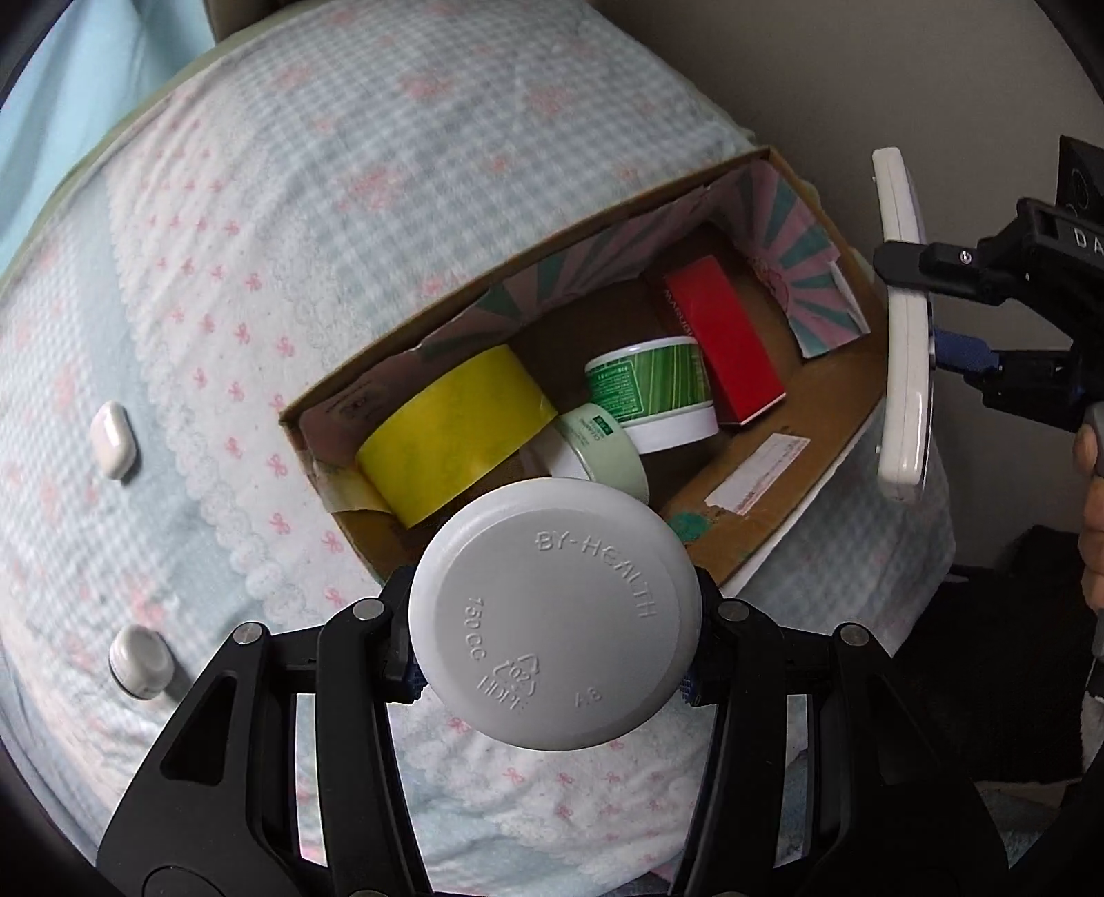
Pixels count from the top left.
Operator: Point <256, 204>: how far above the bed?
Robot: Approximately 0.0 cm
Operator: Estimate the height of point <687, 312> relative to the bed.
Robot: Approximately 3.6 cm
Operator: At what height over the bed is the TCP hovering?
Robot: Approximately 12.7 cm
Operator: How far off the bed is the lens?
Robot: Approximately 25.8 cm
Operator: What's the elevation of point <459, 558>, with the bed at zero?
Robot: Approximately 18.4 cm
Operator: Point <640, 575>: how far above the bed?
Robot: Approximately 18.8 cm
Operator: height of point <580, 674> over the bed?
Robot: Approximately 19.1 cm
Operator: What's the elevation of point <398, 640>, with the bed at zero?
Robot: Approximately 17.9 cm
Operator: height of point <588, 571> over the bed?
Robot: Approximately 18.7 cm
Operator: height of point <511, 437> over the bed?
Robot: Approximately 8.4 cm
